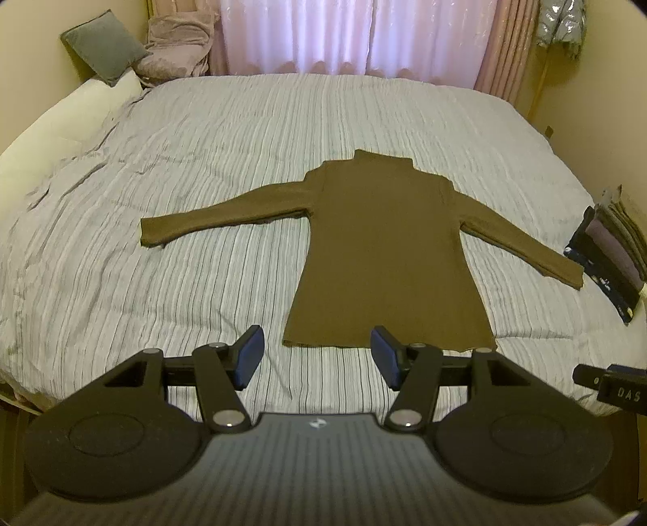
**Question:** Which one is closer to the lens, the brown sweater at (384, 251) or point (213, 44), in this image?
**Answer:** The brown sweater at (384, 251).

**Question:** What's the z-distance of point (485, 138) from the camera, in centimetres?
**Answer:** 99.2 cm.

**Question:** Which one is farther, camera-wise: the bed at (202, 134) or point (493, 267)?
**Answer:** The bed at (202, 134).

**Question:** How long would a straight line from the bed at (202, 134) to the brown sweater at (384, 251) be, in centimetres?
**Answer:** 72.1 cm.

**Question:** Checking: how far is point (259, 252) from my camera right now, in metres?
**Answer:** 0.610 m.

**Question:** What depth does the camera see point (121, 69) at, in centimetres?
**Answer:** 90.0 cm.

